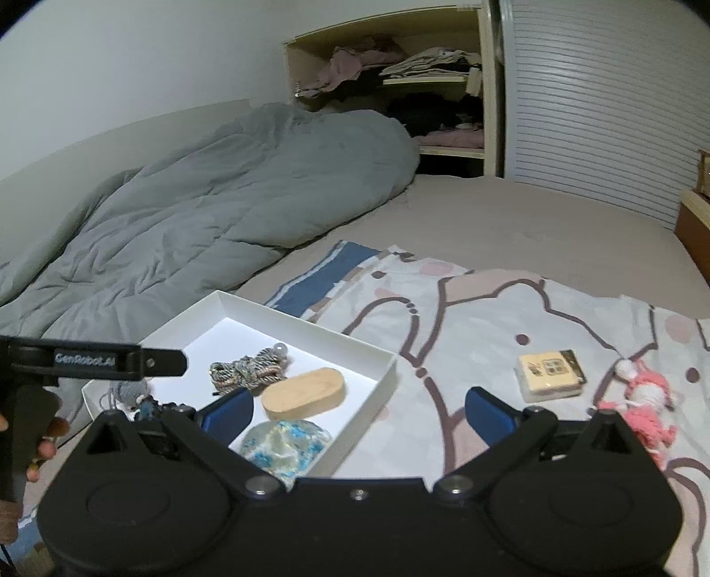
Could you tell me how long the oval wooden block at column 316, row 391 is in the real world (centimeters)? It's about 9 cm long.
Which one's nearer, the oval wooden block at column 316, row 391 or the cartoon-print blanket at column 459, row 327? The oval wooden block is nearer the lens.
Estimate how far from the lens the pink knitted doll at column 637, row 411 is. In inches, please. The depth is 9 in.
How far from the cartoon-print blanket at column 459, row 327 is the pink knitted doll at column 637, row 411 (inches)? Around 10 in, point to point.
